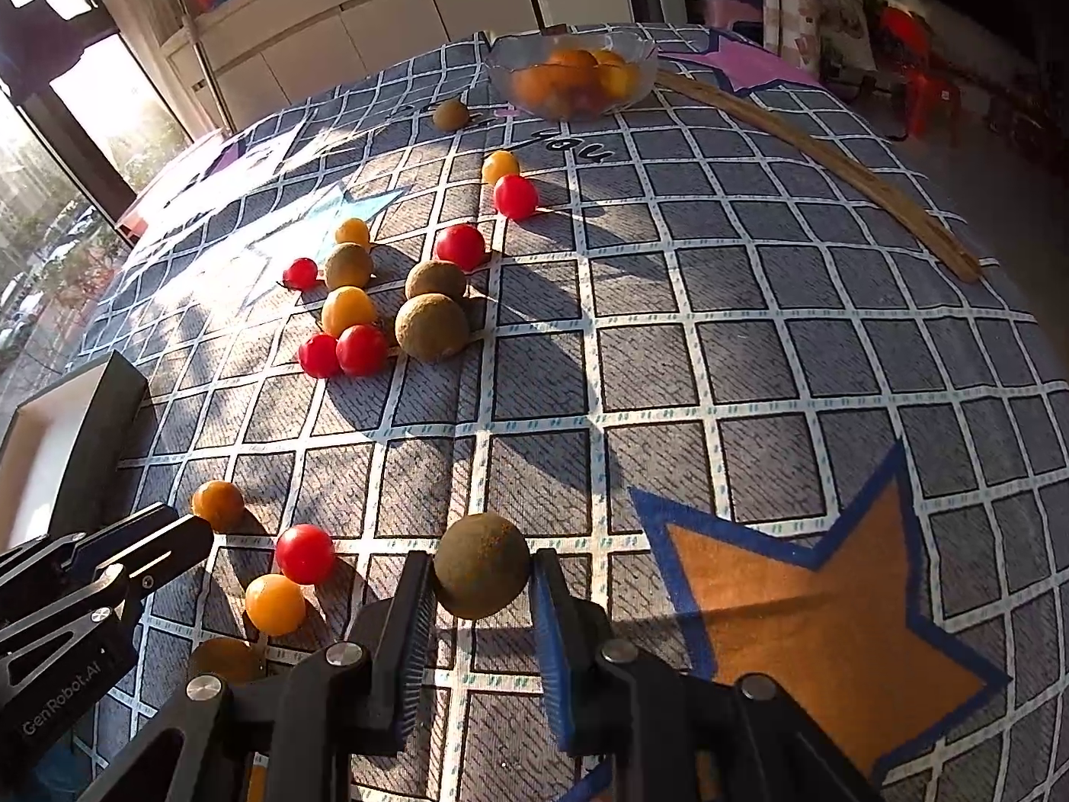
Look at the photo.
<question>How much is the width of the brown fruit?</question>
<answer>Approximately 2.3 centimeters</answer>
<question>What's the depth of the cloth in this frame?</question>
<answer>Approximately 14.4 centimeters</answer>
